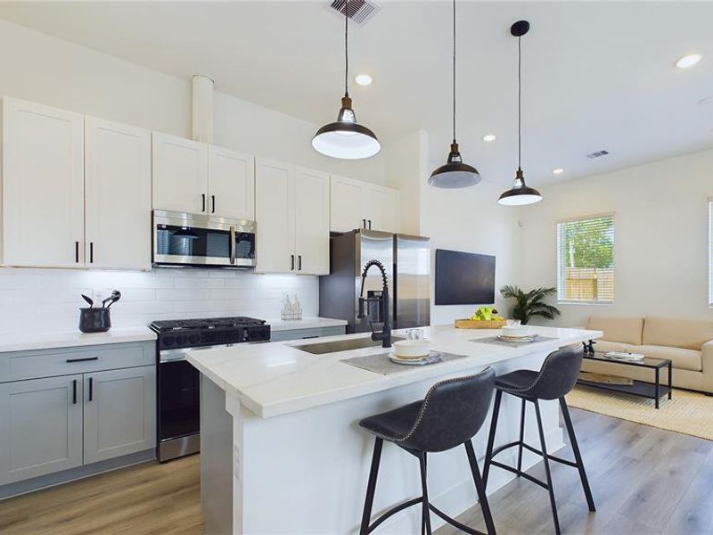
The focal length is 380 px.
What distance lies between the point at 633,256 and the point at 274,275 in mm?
5225

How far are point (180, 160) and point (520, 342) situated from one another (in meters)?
2.99

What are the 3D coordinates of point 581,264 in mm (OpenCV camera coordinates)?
(3818, -55, 5920)

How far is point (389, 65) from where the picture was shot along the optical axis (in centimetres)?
315

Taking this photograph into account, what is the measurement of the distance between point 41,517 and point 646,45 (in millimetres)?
5014

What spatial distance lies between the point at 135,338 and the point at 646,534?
3330mm

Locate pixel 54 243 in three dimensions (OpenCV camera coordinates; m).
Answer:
(-2.05, -0.16, 2.86)

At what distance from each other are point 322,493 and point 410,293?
8.88 feet

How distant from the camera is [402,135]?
15.0ft

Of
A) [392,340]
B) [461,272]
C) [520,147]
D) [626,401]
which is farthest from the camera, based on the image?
[461,272]

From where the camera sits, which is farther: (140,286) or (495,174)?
(495,174)

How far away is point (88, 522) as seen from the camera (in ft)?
7.36

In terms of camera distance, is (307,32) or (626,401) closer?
(307,32)

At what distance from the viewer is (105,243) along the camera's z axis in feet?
9.88

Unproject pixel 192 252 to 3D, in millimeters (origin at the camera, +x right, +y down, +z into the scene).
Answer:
(-1322, -123, 3294)

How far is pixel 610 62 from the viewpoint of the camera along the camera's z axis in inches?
112

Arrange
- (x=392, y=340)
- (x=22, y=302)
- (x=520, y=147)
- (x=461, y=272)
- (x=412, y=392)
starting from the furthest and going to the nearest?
(x=461, y=272) > (x=520, y=147) > (x=22, y=302) > (x=392, y=340) > (x=412, y=392)

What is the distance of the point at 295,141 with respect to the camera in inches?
168

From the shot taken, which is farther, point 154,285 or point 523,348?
point 154,285

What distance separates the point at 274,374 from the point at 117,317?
2.38 meters

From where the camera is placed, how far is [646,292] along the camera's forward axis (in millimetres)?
5113

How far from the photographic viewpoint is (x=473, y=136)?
4464 millimetres

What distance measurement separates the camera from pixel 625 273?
537 cm
